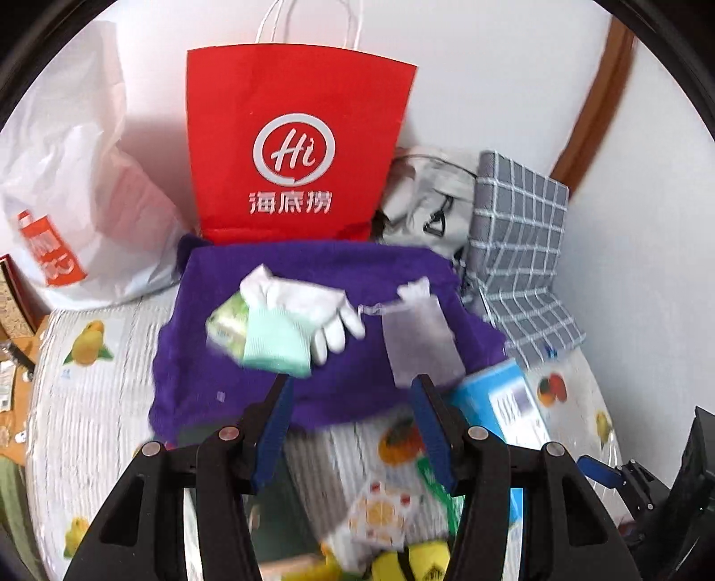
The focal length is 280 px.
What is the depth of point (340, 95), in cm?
20.5
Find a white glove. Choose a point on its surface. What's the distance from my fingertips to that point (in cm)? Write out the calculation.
Where the fingertips would meet: at (352, 381), depth ≈ 13.1 cm
White glove: at (326, 307), depth ≈ 28.9 cm
Forward = object depth - fingertip depth = 28.9 - 13.1 = 15.8 cm
Right of the fingertips ≈ -2.7 cm
Down from the fingertips ≈ -3.7 cm
Straight-line distance = sqrt(forward^2 + right^2 + down^2) = sqrt(15.8^2 + (-2.7)^2 + (-3.7)^2) = 16.5 cm
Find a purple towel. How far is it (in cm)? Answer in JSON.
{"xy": [199, 384], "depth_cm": 21.6}
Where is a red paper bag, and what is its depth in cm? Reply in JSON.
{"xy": [294, 130], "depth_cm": 22.5}
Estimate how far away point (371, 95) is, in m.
0.211
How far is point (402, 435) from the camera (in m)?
0.252
